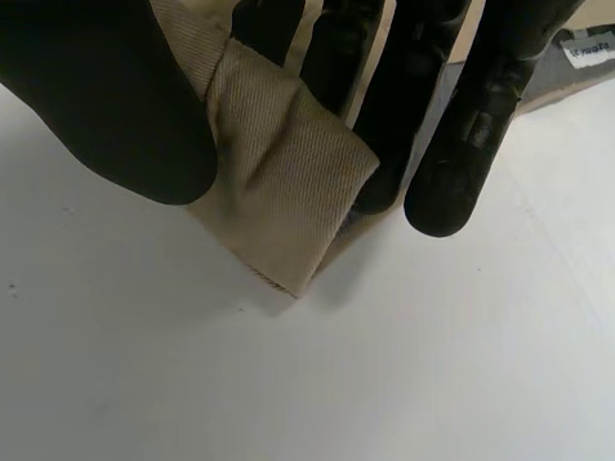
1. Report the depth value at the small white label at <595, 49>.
approximately 28.6 cm
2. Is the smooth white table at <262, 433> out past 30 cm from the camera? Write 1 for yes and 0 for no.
0
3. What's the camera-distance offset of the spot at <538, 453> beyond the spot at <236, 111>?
approximately 5.7 cm
